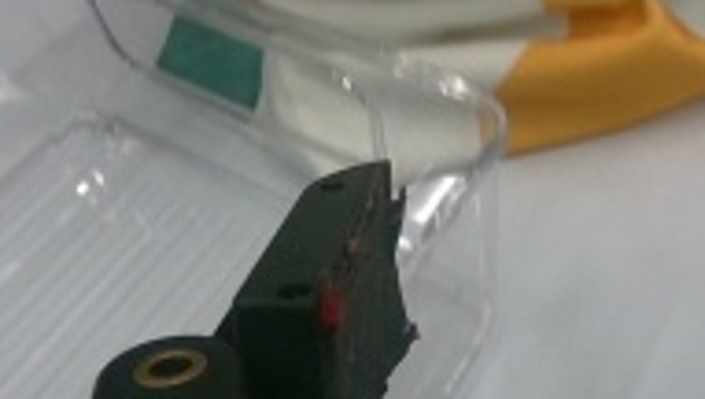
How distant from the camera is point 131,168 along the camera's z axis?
25.8 cm

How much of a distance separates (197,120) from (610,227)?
5.26 inches

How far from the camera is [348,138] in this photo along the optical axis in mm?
232

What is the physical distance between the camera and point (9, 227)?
25.1 centimetres

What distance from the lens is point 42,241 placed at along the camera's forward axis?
0.807ft

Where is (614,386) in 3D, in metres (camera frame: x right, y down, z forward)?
(0.066, 0.047, 0.194)

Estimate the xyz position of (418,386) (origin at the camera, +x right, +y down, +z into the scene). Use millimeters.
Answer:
(17, 47, 202)

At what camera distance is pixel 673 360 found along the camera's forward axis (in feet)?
0.64

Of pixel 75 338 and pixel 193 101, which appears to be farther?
pixel 193 101

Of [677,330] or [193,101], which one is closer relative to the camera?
[677,330]

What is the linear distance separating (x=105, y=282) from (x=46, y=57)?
3.91 inches

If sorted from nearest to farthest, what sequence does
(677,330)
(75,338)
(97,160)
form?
(677,330), (75,338), (97,160)

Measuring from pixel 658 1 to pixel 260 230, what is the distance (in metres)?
0.13

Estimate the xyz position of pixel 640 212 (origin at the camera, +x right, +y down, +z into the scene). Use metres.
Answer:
(0.083, 0.004, 0.222)

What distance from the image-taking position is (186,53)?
261mm

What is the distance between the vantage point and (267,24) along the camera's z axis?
0.729 feet

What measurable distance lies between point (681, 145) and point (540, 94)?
0.164 ft

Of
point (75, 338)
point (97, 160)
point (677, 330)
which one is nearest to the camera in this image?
point (677, 330)

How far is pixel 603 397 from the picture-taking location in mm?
193

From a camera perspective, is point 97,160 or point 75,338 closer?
point 75,338

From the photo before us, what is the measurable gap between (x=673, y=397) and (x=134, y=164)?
0.562ft

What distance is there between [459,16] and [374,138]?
0.138 feet

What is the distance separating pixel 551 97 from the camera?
0.737 ft
